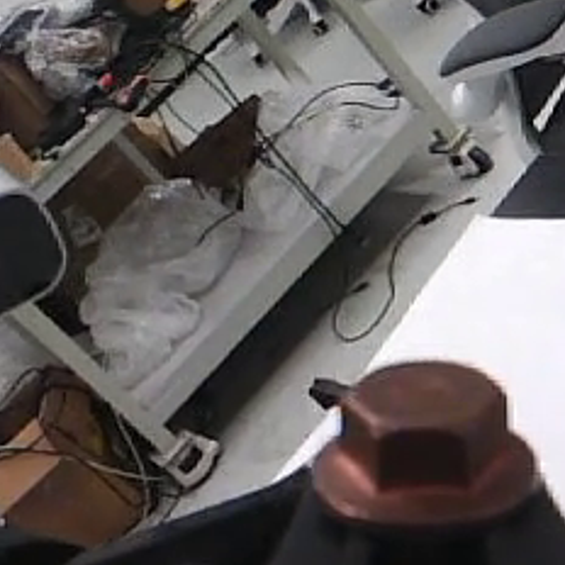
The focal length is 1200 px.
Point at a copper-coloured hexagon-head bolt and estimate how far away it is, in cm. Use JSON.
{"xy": [427, 454], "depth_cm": 10.1}
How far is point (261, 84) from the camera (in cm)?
325.4
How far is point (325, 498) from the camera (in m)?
0.105
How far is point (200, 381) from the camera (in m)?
2.391
